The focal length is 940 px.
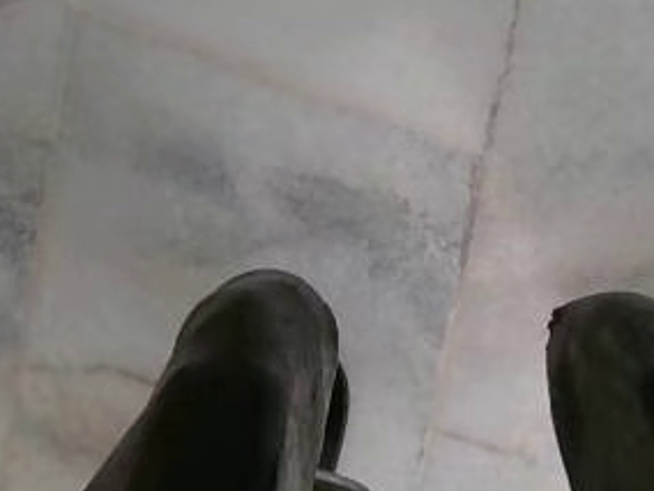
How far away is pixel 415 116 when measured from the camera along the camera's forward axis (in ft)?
2.183

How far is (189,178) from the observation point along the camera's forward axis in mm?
668

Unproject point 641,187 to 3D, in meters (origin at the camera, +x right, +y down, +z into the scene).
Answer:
(0.226, -0.042, 0.660)

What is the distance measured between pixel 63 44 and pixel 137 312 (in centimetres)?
19.6

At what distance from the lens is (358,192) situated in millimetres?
665

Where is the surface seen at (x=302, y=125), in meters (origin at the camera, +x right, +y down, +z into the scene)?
(-0.017, -0.085, 0.667)

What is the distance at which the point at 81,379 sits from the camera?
66.6cm

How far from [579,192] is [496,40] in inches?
4.89

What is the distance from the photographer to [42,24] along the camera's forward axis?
675 mm

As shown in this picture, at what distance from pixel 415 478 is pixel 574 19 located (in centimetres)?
34.8

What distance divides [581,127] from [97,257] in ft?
1.168

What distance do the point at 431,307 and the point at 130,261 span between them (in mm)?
215

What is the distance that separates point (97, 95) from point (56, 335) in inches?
6.74

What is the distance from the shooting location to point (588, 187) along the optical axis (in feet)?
2.169

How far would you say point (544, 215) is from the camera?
2.170ft

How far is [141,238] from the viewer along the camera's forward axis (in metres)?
0.667

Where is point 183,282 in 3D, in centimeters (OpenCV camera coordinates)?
(-10.1, 2.6, 66.5)

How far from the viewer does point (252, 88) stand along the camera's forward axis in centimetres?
66.9
